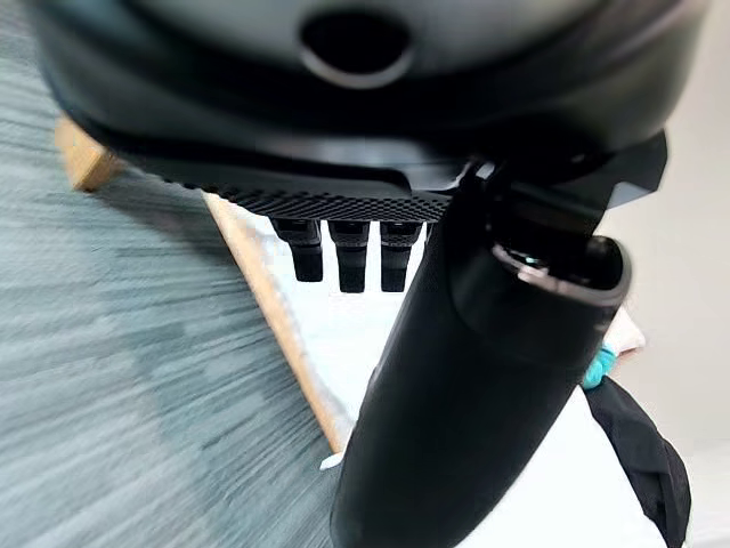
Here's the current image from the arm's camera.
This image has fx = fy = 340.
Is distance camera to the spot at [525, 437] smaller than 5 cm? Yes or no? no
Which of the spot at [382, 405] or the spot at [25, 313] is the shorter distance from the camera? Weighing the spot at [382, 405] against the spot at [25, 313] for camera distance, the nearer is the spot at [382, 405].
The spot at [69, 281] and the spot at [422, 351]: which of them is farther from the lens? Between the spot at [69, 281] and the spot at [422, 351], the greater distance from the camera belongs to the spot at [69, 281].
What distance is the spot at [407, 166] from the camera at? The camera's distance to the spot at [407, 166] comes out to 6 cm.
What's the range from the camera to the spot at [225, 136]? The camera sees the spot at [225, 136] at a depth of 6 cm.
Give me the direct distance from the spot at [69, 281] to the spot at [407, 166]. The spot at [69, 281] and the spot at [407, 166] sit about 76 cm from each other.
